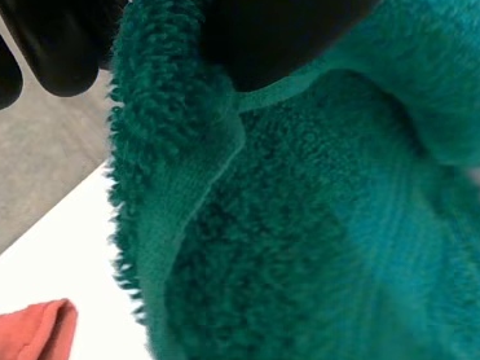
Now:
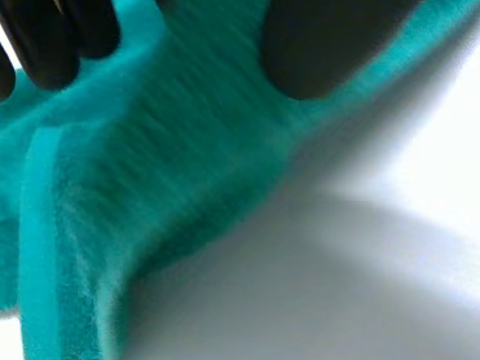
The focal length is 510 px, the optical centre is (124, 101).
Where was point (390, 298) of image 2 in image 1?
out of view
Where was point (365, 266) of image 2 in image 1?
out of view
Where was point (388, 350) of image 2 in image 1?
out of view
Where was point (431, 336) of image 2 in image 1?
out of view
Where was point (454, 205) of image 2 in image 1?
out of view
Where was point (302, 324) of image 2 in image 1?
out of view
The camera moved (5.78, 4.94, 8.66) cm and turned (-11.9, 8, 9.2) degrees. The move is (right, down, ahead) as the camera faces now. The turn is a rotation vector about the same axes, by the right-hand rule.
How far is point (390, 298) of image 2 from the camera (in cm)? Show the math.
In image 1: out of view, so can't triangulate
Depth by eye ≈ 14.2 cm
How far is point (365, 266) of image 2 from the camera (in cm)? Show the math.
In image 1: out of view, so can't triangulate
Depth by eye ≈ 15.1 cm
